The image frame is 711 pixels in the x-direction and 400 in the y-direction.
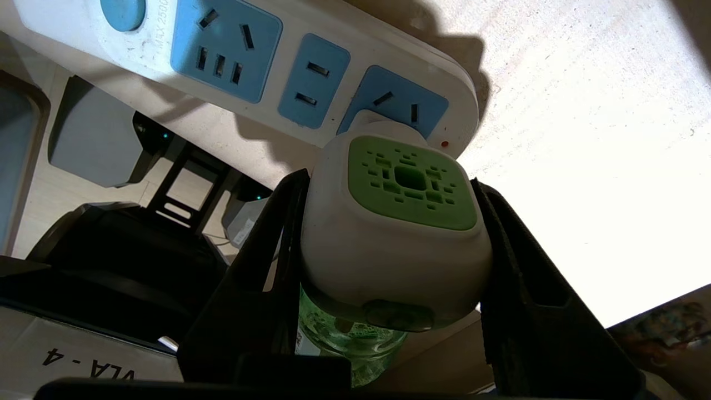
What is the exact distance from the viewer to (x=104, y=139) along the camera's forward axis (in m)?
0.773

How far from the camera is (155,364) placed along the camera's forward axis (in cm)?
29.4

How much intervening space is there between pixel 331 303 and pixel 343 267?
0.011m

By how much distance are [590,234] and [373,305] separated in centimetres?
21.8

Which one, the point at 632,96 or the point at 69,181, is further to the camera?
the point at 69,181

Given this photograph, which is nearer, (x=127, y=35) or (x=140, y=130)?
(x=127, y=35)

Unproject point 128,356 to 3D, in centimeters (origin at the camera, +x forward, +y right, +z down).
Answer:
(28.3, -18.4, 12.5)

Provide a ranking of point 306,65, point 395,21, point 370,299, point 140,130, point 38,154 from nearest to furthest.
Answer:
1. point 370,299
2. point 306,65
3. point 395,21
4. point 140,130
5. point 38,154

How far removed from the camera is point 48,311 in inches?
10.44

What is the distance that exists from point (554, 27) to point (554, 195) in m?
0.100

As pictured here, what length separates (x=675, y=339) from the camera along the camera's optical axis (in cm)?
178.5

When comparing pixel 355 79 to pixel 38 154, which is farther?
pixel 38 154

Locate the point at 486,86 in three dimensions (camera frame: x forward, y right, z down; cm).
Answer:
(17.8, 6.4, -5.7)

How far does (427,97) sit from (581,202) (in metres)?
0.147

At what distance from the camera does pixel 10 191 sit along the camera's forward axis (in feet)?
3.657

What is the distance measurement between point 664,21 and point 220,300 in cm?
21.3

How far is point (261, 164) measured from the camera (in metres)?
0.207

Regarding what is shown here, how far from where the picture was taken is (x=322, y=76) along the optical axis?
13.2 centimetres

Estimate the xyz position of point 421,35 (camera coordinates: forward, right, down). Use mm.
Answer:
(164, 29, -76)

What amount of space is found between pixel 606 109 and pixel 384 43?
133mm

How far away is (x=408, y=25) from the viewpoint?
0.528ft

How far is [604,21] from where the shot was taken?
0.159m

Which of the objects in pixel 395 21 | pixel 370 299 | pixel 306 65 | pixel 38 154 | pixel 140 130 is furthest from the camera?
pixel 38 154
